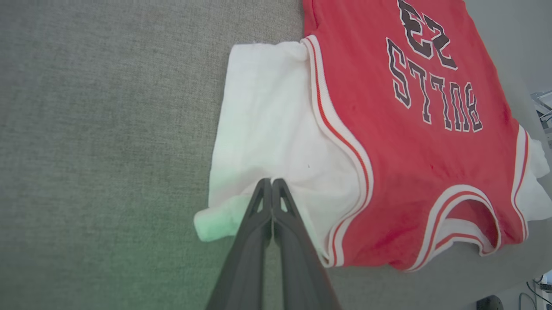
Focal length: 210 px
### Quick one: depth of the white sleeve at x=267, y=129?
134 mm

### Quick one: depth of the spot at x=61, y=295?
95 mm

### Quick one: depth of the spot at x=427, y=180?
170 mm

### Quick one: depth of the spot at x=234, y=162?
126 mm

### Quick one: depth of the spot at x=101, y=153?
109 mm

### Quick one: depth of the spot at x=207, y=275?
116 mm

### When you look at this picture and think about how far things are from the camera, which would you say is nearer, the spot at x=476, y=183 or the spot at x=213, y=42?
The spot at x=213, y=42

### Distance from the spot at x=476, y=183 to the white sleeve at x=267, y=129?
234 mm

